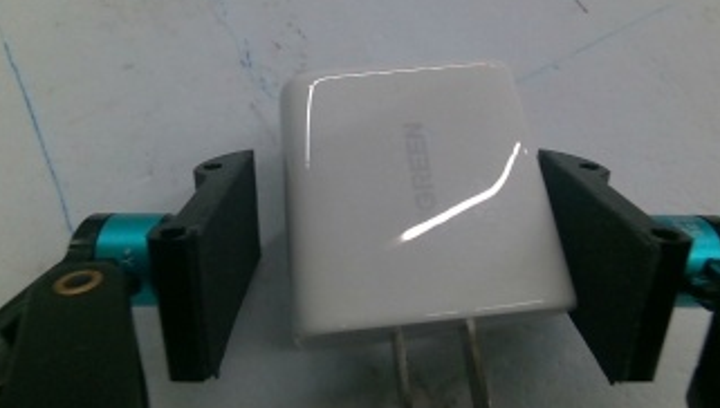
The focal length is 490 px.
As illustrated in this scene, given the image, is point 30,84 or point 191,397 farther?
point 30,84

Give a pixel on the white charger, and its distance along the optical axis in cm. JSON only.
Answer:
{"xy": [420, 209], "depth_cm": 7.8}

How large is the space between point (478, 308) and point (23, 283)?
94 millimetres

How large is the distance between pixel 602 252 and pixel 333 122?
1.85 inches

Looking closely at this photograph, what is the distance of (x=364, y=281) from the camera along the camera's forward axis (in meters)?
0.07

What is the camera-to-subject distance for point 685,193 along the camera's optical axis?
11.6 centimetres

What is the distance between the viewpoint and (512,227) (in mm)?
78

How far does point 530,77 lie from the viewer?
0.415 feet

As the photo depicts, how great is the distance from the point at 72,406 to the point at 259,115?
0.273ft

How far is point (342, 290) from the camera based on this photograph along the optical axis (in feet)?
0.25

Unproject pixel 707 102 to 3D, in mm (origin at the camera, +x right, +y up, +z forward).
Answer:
(90, 26, 125)

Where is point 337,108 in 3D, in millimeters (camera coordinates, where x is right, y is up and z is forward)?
(-4, 16, 83)

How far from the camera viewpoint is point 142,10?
0.429 ft

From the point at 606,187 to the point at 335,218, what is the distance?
0.04 metres

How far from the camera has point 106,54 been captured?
125mm

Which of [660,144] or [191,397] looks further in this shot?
[660,144]

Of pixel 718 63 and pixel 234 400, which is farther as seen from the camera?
pixel 718 63

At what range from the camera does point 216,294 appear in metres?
0.07
